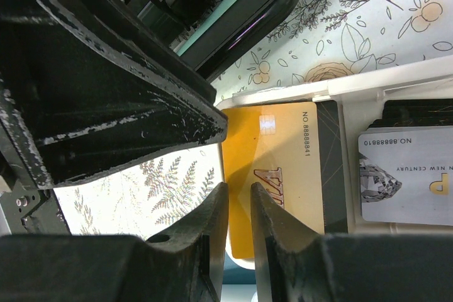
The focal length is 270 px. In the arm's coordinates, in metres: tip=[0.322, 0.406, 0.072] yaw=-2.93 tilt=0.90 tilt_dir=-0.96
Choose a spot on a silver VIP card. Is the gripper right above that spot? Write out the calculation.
Silver VIP card: at (433, 175)
Spot straight below the gripper: (241, 186)
Gap right in the picture ≈ 0.097 m
Gap up in the picture ≈ 0.006 m
Picture right, in the arm's axes = (cos(yaw), sin(yaw)) = (cos(-2.93), sin(-2.93)) = (-0.978, -0.210)
Picture up, in the arm's axes = (-sin(yaw), cos(yaw)) = (0.210, -0.978)
Move = gap right × picture right + gap up × picture up = 0.097 × (-0.978, -0.210) + 0.006 × (0.210, -0.978) = (-0.094, -0.026) m
Goal = tip + move = (0.322, 0.406) + (-0.094, -0.026) = (0.228, 0.380) m
Distance to move = √((-0.094)² + (-0.026)²) = 0.098 m
Lined up (within 0.02 m)? 0.098 ≥ 0.02, so no
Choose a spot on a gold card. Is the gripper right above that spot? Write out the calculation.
Gold card: at (270, 147)
Spot straight below the gripper: (241, 186)
Gap right in the picture ≈ 0.015 m
Gap up in the picture ≈ 0.022 m
Picture right, in the arm's axes = (cos(yaw), sin(yaw)) = (cos(-2.93), sin(-2.93)) = (-0.978, -0.210)
Picture up, in the arm's axes = (-sin(yaw), cos(yaw)) = (0.210, -0.978)
Move = gap right × picture right + gap up × picture up = 0.015 × (-0.978, -0.210) + 0.022 × (0.210, -0.978) = (-0.010, -0.025) m
Goal = tip + move = (0.322, 0.406) + (-0.010, -0.025) = (0.312, 0.381) m
Distance to move = √((-0.010)² + (-0.025)²) = 0.027 m
Lined up (within 0.02 m)? 0.027 ≥ 0.02, so no
